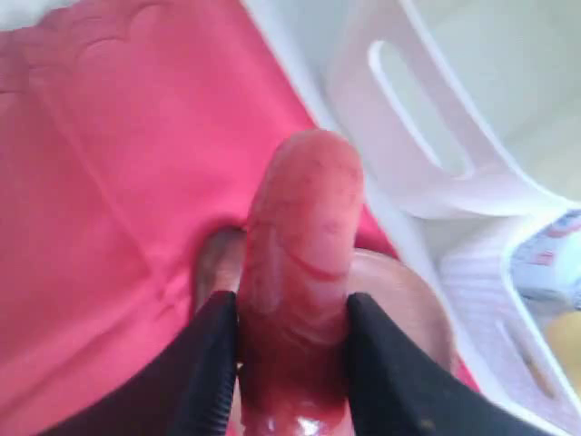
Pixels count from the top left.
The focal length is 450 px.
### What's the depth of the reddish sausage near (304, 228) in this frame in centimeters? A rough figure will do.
approximately 10 centimetres

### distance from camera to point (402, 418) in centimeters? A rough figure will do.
approximately 7 centimetres

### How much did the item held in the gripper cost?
Can't tell from the photo.

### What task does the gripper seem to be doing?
Picking up or placing a sausage-like item.

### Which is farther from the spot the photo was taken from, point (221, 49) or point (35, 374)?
point (221, 49)

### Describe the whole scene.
A black gripper holds a reddish, sausage-shaped item above a pinkish round dish or plate. A red cloth covers the surface on the left. On the right are white plastic bins or baskets with some blurry items inside.

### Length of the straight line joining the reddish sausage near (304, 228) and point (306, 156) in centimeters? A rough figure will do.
approximately 2 centimetres

